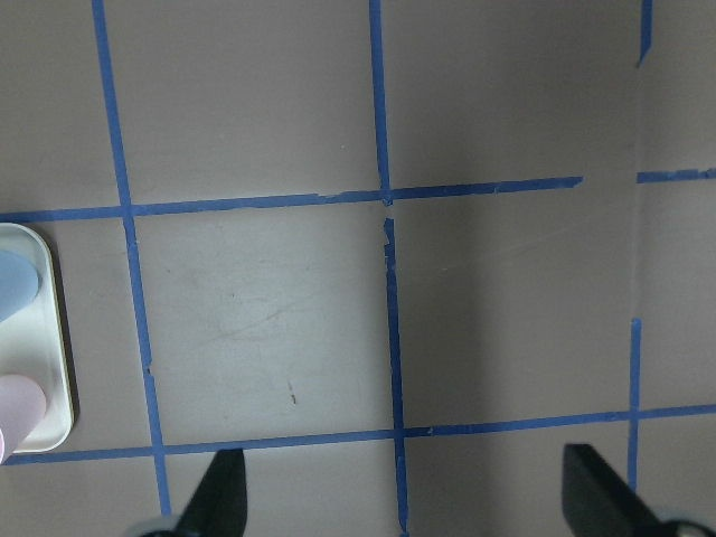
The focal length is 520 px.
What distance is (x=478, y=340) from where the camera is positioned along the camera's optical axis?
50.9cm

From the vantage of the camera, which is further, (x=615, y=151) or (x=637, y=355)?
(x=637, y=355)

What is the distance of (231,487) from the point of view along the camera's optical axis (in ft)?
0.426

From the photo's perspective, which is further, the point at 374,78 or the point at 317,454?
the point at 317,454

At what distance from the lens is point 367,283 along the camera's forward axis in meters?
0.495

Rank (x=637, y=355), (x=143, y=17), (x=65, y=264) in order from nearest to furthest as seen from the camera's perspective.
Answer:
(x=143, y=17) < (x=65, y=264) < (x=637, y=355)

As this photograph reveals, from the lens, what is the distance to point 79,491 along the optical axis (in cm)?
52.1

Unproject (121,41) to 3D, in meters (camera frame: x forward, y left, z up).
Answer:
(0.449, 0.208, 0.199)

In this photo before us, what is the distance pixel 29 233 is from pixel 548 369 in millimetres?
505

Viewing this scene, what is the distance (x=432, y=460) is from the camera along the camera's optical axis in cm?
52.9

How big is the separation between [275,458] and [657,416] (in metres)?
0.391

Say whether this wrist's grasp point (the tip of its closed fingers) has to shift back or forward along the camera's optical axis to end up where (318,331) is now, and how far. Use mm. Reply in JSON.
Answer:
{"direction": "forward", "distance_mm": 341}

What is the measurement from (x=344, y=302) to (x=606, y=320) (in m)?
0.259

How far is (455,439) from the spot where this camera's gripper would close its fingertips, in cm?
39.2

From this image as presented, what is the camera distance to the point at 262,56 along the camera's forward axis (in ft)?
1.495

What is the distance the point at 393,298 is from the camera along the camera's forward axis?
49.8 cm

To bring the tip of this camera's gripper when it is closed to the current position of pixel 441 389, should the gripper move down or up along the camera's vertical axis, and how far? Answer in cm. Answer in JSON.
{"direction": "down", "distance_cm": 6.1}

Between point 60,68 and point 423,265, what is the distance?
1.203 feet

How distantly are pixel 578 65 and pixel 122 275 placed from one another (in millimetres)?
461

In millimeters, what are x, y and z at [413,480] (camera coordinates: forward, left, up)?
(533, -54, -216)

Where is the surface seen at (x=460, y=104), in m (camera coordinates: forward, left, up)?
(0.469, -0.090, 0.150)

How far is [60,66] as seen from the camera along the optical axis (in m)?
0.451

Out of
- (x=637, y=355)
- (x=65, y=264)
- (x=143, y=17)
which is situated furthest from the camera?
(x=637, y=355)

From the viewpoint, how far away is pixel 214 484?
0.406 feet

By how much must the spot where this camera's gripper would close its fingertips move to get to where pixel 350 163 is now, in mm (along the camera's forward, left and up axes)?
(315, 22, 155)

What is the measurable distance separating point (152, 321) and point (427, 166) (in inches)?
11.72

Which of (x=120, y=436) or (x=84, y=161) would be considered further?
(x=120, y=436)
